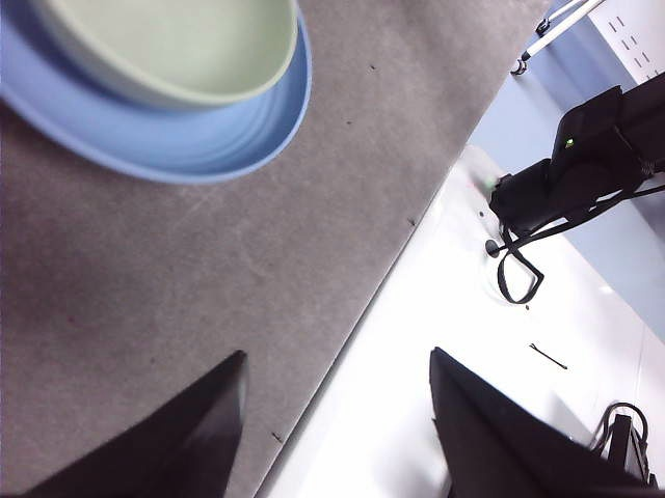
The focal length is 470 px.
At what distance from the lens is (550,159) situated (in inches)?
17.55

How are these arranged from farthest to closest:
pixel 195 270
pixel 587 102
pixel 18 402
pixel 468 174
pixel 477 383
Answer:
pixel 468 174 > pixel 587 102 > pixel 195 270 > pixel 18 402 > pixel 477 383

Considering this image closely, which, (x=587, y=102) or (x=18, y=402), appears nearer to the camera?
(x=18, y=402)

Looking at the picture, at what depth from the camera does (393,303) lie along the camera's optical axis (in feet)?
1.276

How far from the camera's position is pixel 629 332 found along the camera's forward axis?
58.2 cm

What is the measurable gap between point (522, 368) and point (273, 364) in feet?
0.853

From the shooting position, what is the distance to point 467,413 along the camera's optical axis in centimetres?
9.2

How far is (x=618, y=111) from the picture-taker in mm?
362

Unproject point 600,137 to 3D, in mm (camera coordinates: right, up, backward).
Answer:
(202, 87, -369)

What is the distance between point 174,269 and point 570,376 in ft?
1.351

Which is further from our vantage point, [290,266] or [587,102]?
[587,102]

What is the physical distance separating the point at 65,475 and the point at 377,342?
0.308m

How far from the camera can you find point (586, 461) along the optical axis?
7.2 cm

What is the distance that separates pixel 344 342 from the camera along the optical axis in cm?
35.3

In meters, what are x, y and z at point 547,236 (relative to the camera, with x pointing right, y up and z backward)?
(0.200, 0.013, -0.459)

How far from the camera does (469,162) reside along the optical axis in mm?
505

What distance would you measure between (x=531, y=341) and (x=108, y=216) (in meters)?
0.395
